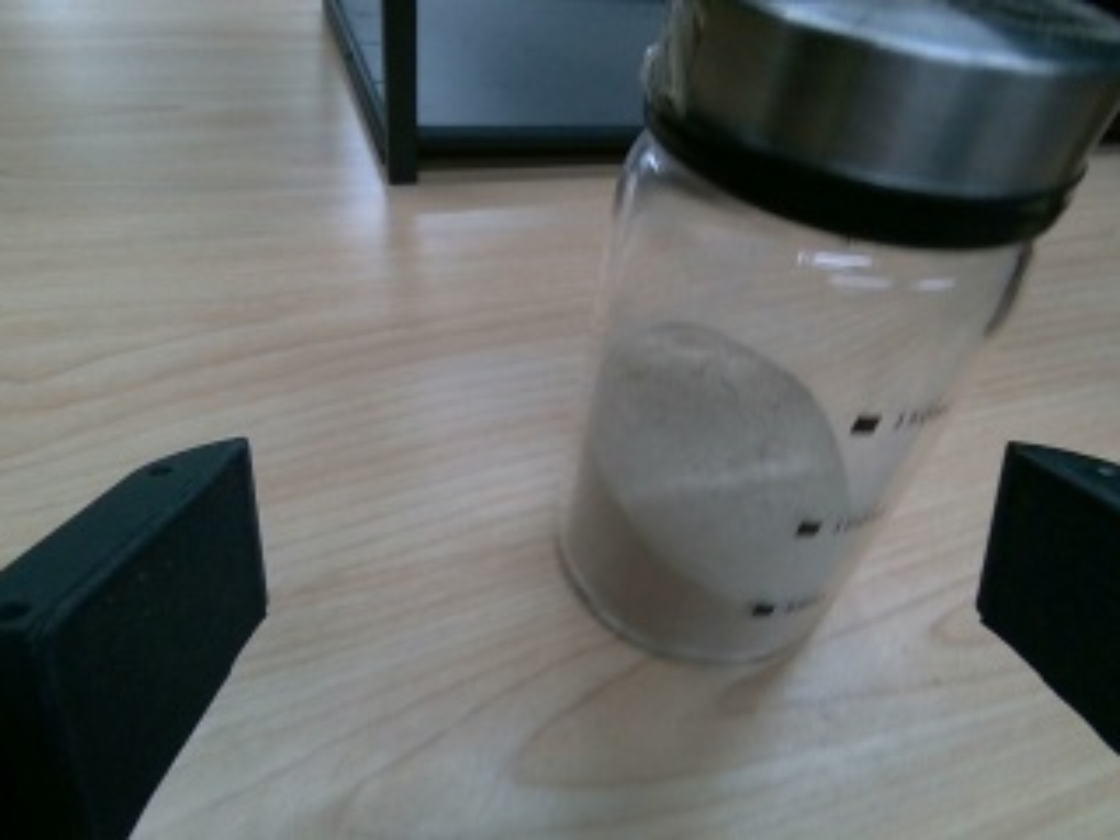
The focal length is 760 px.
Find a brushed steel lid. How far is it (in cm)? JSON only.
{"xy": [918, 99], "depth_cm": 7.7}
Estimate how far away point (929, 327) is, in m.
0.094
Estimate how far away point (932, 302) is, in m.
0.092
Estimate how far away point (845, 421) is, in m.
0.102
